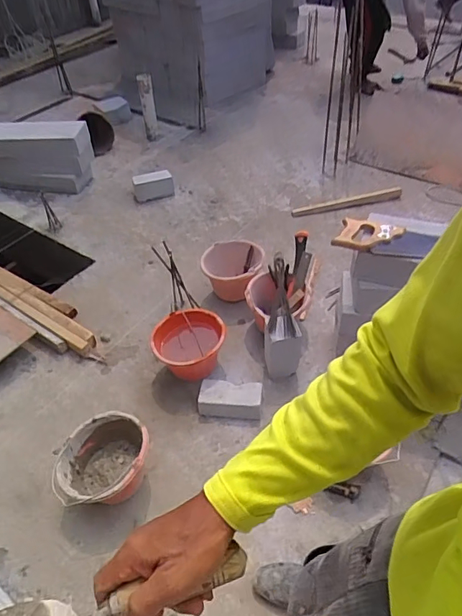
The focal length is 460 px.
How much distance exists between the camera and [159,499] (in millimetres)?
1341

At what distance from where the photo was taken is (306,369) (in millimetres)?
1603

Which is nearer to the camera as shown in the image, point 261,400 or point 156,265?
point 261,400

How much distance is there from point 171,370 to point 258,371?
30.4cm

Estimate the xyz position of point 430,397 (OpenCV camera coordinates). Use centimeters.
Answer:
(15.4, 6.9, 35.4)

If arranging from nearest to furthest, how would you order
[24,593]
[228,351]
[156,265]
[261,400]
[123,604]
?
[123,604] → [24,593] → [261,400] → [228,351] → [156,265]

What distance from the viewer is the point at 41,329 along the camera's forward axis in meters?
1.76

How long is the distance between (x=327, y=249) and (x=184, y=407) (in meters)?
0.97

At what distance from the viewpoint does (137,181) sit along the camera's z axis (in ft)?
8.14

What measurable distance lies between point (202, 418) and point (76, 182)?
180.6 centimetres

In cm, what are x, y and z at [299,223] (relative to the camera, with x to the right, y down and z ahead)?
(33.2, -40.3, 222.3)

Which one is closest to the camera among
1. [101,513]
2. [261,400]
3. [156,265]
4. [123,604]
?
[123,604]

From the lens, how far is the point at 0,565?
3.976 ft

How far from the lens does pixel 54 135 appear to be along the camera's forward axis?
251.1 centimetres

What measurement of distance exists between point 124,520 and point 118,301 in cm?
90.7

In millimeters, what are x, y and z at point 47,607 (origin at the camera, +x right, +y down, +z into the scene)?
(-158, 259, 390)

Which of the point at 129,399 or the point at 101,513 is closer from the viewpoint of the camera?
the point at 101,513

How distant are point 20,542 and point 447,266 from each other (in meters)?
1.38

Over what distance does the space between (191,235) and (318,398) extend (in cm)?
190.0

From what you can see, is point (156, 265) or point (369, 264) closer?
point (369, 264)

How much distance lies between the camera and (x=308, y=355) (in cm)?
164.6

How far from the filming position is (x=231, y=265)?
1835 millimetres

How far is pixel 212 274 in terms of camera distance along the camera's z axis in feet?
5.87
